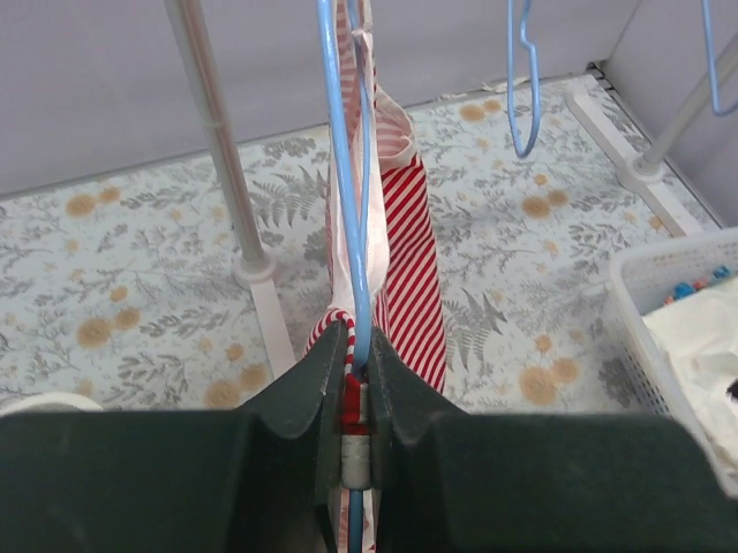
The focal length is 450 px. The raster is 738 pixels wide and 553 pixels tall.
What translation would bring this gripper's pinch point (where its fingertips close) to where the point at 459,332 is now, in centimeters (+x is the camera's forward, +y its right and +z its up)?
(41.2, 12.5, -4.6)

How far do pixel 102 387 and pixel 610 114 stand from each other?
855 mm

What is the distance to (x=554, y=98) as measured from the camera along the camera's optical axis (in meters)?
0.77

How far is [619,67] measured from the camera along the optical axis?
0.81 m

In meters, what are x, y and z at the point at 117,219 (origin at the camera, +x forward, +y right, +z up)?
(0.624, -0.337, 0.085)

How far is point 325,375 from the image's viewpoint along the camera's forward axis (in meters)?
0.10

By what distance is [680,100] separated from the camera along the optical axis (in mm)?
717

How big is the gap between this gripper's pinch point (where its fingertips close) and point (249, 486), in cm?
10.8

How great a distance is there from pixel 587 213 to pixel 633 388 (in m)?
0.26

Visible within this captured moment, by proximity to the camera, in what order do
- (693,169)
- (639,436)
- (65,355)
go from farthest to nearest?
(693,169) > (65,355) > (639,436)

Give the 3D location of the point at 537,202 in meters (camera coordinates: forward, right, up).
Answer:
(0.661, 0.261, 0.115)

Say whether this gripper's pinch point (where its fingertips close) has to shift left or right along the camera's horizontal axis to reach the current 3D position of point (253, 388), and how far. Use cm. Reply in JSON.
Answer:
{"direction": "left", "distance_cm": 12.1}

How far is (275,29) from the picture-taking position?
586 millimetres

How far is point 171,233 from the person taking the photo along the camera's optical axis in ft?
2.02

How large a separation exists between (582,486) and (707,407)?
553mm

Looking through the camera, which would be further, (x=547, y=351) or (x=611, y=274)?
(x=547, y=351)

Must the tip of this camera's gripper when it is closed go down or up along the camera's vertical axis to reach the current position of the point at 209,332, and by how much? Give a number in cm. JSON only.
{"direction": "down", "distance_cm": 4.5}

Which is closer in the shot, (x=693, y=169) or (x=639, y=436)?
(x=639, y=436)

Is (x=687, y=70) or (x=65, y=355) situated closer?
(x=65, y=355)

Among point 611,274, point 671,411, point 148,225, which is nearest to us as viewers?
point 671,411

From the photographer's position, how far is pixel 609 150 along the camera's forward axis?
27.74 inches

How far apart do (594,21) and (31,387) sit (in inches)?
38.48

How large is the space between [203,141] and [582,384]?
63.0cm

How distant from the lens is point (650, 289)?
551 millimetres

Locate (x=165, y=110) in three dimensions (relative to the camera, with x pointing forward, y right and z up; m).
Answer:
(0.629, -0.273, 0.239)

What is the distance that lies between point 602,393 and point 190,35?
0.55 m

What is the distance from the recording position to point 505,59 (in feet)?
2.48
